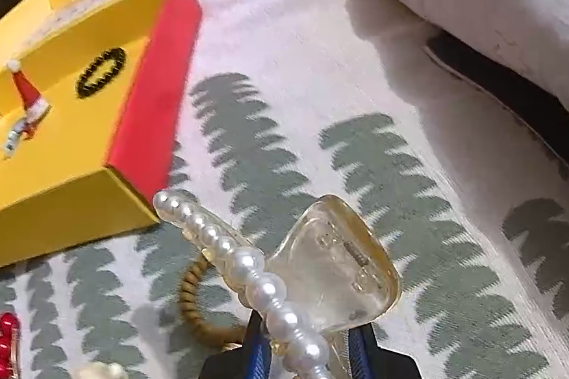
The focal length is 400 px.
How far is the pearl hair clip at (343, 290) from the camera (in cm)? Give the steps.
Real size ~ 3.7 cm
Edges: (269, 340), (389, 260)
Apparent size = sqrt((389 - 269)**2 + (340 - 260)**2) = 144 px
Depth = focal length * real size / apparent size = 400 * 3.7 / 144 = 10.3 cm
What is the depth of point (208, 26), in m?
0.339
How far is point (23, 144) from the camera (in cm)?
33.7
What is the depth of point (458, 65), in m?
0.259
